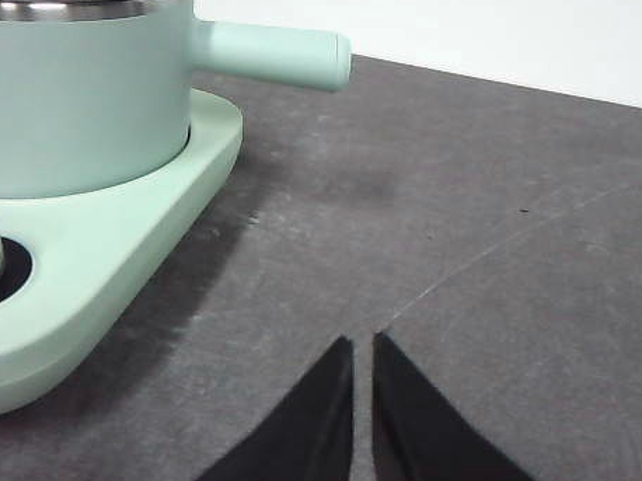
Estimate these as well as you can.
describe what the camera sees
A pale mint-green pot with a stubby side handle sits on a matching base at the left, partly cut off by the frame. The rest is mostly a dark grey, lightly scratched surface with a white background behind it. Two dark gripper fingers point in from the bottom edge.
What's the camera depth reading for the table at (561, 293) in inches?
approx. 14.6 inches
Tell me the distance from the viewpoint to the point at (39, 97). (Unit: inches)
approx. 10.5 inches
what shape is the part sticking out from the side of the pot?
cylindrical, with a rounded end
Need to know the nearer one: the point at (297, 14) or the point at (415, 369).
the point at (415, 369)
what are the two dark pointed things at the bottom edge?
gripper fingers
